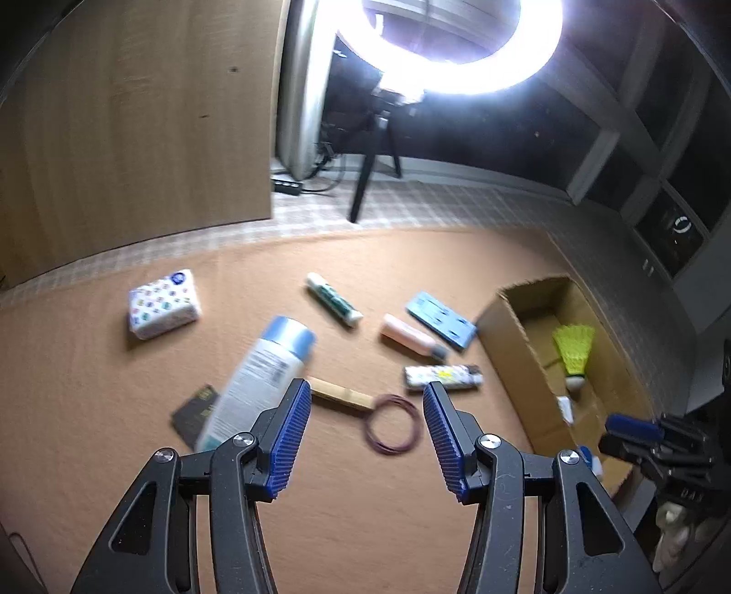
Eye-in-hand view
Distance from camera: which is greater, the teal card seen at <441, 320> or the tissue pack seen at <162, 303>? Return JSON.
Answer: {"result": "teal card"}
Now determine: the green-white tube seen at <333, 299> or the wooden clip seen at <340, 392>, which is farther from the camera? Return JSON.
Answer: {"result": "green-white tube"}
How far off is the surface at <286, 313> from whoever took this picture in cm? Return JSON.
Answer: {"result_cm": 27.2}
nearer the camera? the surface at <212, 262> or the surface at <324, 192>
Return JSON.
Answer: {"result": "surface at <212, 262>"}
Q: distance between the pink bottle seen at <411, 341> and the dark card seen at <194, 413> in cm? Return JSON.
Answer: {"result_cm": 20.9}
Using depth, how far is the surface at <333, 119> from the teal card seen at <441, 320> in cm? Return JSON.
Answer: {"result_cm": 33.6}
